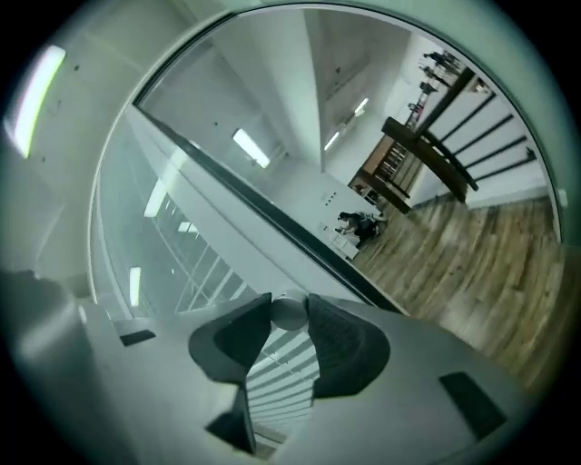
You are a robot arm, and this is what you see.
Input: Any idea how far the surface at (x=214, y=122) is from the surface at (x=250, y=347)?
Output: 3.46 meters
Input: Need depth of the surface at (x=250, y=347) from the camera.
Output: 0.07 meters
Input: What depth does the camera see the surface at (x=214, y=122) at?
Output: 2.16 meters
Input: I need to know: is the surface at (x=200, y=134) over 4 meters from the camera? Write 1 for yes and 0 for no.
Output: 0
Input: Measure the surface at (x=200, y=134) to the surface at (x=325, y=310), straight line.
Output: 3.38 meters
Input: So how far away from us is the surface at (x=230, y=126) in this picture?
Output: 2.54 meters
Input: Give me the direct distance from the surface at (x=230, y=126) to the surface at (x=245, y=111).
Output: 0.54 meters
